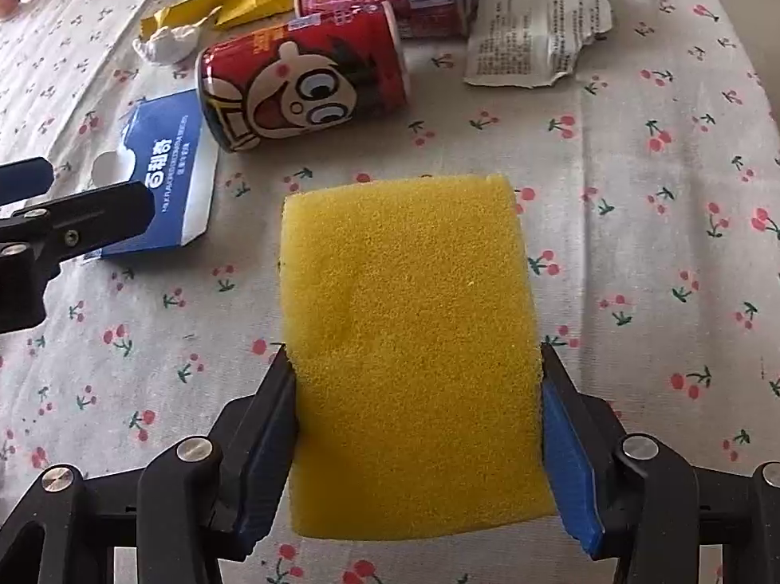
1. If detections are sorted by top-left-origin y in descending order, which comes first, the yellow sponge or the torn white packet near column 535, row 29?
(1) the yellow sponge
(2) the torn white packet
(1)
2. Shove the torn white packet near column 535, row 29 away from the yellow sponge: does it go left or right in this picture?
(1) right
(2) left
(1)
3. Which of the torn white packet near column 535, row 29 or the yellow sponge would a ball rolled straight from the camera at constant speed hit first, if aimed at each in turn?
(1) the yellow sponge
(2) the torn white packet
(1)
4. A mislabeled point sits on the torn white packet near column 535, row 29 although it was supposed to mark the yellow sponge. Is the mistake an offset to the left or right?
(1) left
(2) right
(2)
5. A graduated filter darkens the photo progressively toward its top edge. Which of the torn white packet near column 535, row 29 or the yellow sponge gets darkened more?
(1) the torn white packet
(2) the yellow sponge
(1)
